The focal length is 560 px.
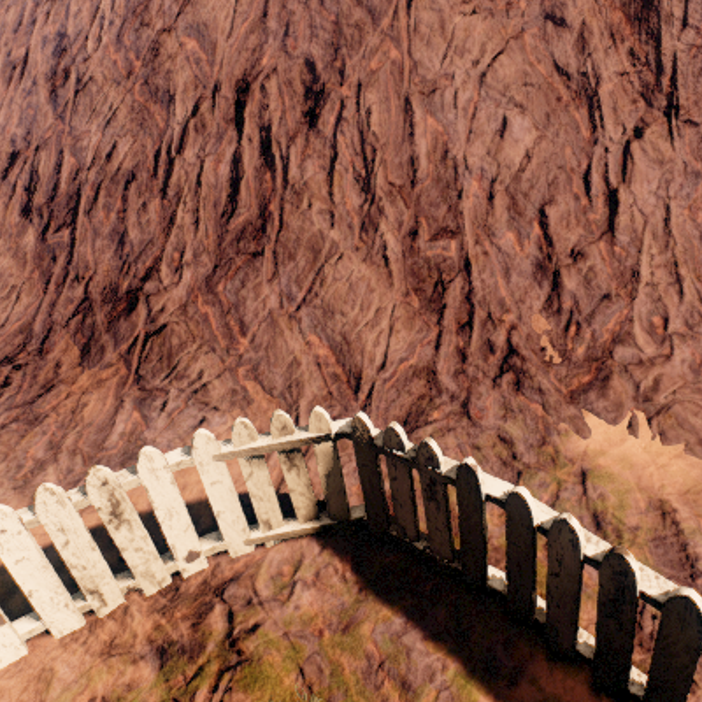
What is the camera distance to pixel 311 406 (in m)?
4.62

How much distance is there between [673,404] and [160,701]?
3525 millimetres

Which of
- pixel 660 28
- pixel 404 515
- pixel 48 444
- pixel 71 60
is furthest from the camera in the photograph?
pixel 71 60

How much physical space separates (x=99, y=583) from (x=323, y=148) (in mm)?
3627

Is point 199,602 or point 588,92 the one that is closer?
point 199,602

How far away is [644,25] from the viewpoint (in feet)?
13.5

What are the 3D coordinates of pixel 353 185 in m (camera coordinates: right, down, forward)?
(0.03, -1.49, 4.82)

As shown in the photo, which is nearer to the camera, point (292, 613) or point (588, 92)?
point (292, 613)

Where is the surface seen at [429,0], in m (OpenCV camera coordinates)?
(0.70, -3.13, 4.57)

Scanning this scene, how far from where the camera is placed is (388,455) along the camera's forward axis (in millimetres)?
3146

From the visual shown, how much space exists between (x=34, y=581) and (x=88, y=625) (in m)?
0.50

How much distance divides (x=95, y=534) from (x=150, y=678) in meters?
1.19

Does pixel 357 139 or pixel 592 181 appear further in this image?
pixel 357 139

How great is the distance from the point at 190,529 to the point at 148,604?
51 cm

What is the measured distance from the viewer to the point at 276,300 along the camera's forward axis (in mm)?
5004

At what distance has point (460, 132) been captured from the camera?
178 inches

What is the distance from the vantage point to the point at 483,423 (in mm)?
4173

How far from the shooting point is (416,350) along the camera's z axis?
4.50m

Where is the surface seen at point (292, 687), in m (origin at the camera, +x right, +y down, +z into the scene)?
(-0.27, 1.65, 3.14)

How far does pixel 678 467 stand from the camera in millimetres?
3630

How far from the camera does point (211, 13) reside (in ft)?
18.6

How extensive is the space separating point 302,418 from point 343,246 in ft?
4.86

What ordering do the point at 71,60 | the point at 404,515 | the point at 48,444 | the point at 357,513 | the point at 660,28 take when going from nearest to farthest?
1. the point at 404,515
2. the point at 357,513
3. the point at 660,28
4. the point at 48,444
5. the point at 71,60
